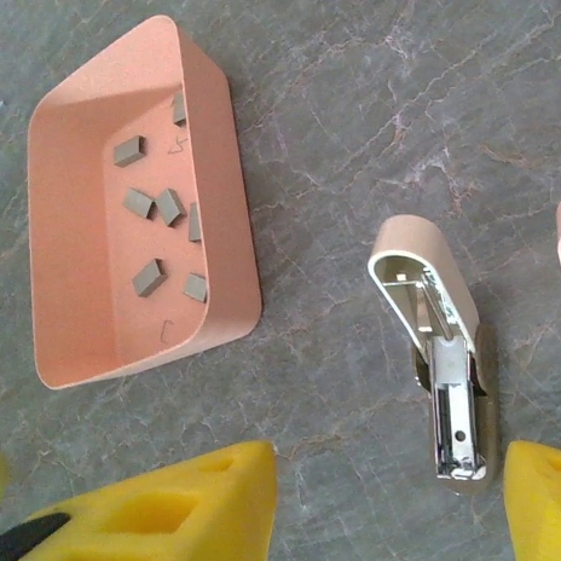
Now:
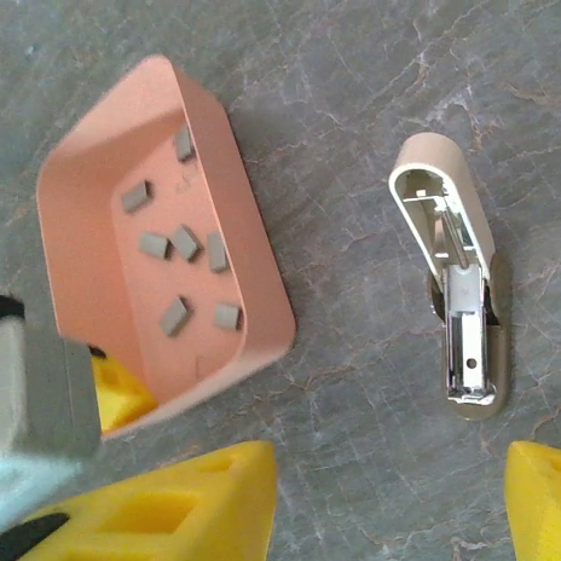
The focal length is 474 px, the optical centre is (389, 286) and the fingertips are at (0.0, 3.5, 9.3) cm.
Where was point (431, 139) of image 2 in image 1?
[408, 223]
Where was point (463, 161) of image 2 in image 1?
[442, 241]
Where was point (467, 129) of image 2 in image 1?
[445, 192]
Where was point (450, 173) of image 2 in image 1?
[430, 259]
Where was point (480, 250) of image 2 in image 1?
[464, 325]
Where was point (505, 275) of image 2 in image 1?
[491, 343]
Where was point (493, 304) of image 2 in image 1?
[480, 376]
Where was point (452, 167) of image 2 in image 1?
[432, 252]
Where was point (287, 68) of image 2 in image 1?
[262, 127]
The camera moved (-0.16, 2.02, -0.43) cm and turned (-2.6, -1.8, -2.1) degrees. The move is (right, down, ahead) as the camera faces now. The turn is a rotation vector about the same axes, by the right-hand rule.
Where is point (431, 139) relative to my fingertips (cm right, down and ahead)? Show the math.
Match in image 1: (408, 223)
Lens distortion: small
With the camera's turn undone = (408, 223) rotated by (2.6, 1.8, 2.1) degrees = (426, 202)
Shift in y = 202 - 139 = 63 px
Pixels from centre = 202 - 286 = -84 px
Depth = (focal length * move down - pixels from centre * move ahead) / shift = (474 * 2.02 - (-84) * (-0.43)) / 63 = (957.48 - 36.12) / 63 = 921.36 / 63 = 14.6 cm
Right of the camera = (x - centre x) * depth / focal length = (431 - 389) * 14.6 / 474 = 1.3 cm
Down from the camera = (y - centre y) * depth / focal length = (139 - 286) * 14.6 / 474 = -4.5 cm
Offset = (right, down, depth) - fingertips = (1.3, -4.5, 14.6) - (0.0, 3.5, 9.3) = (1.3, -8.0, 5.3) cm
Is that point where the fingertips would close? no
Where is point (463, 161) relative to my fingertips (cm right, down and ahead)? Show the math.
Match in image 1: (442, 241)
Lens distortion: small
With the camera's turn undone = (442, 241) rotated by (2.6, 1.8, 2.1) degrees = (459, 221)
Shift in y = 221 - 161 = 60 px
Pixels from centre = 221 - 286 = -65 px
Depth = (focal length * move down - pixels from centre * move ahead) / shift = (474 * 2.02 - (-65) * (-0.43)) / 60 = (957.48 - 27.95) / 60 = 929.53 / 60 = 15.5 cm
Right of the camera = (x - centre x) * depth / focal length = (463 - 389) * 15.5 / 474 = 2.4 cm
Down from the camera = (y - centre y) * depth / focal length = (161 - 286) * 15.5 / 474 = -4.1 cm
Offset = (right, down, depth) - fingertips = (2.4, -4.1, 15.5) - (0.0, 3.5, 9.3) = (2.4, -7.6, 6.2) cm
Is that point where the fingertips would close? no
